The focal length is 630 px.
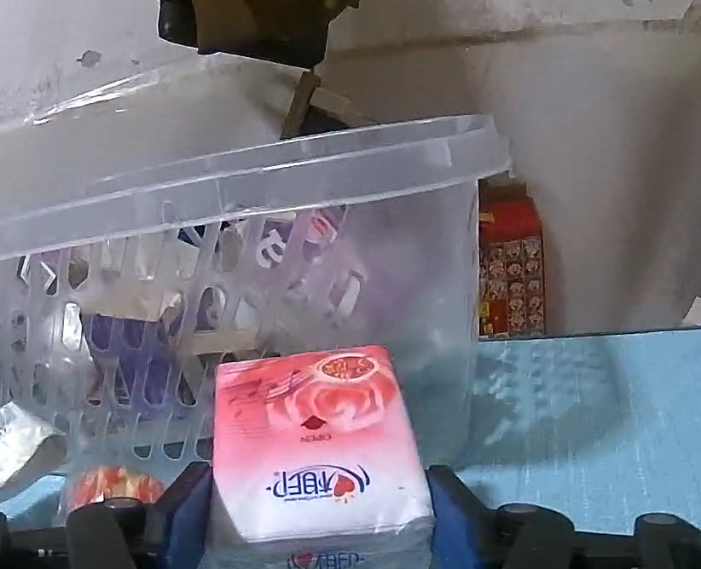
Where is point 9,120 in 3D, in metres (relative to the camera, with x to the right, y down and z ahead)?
(-0.564, -0.284, 0.929)

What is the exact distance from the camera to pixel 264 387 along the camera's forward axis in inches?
6.06

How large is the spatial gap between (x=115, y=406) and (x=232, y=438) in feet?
0.458

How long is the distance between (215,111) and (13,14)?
1.311ft

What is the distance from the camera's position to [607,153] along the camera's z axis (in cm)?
102.5

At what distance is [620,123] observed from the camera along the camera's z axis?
1013mm

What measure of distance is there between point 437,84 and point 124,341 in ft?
2.780

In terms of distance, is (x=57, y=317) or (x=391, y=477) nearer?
(x=391, y=477)

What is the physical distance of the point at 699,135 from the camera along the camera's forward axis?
1.024m

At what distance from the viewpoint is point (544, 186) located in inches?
40.65

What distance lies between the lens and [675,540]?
0.079m

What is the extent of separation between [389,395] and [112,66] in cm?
95.1

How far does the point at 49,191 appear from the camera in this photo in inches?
37.95

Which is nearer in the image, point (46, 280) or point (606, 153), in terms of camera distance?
point (46, 280)

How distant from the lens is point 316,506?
12.2 cm

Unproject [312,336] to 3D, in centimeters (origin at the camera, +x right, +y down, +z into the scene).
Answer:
(-1.3, 1.8, 22.3)

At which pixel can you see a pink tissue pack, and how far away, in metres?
(318, 465), 0.131 metres
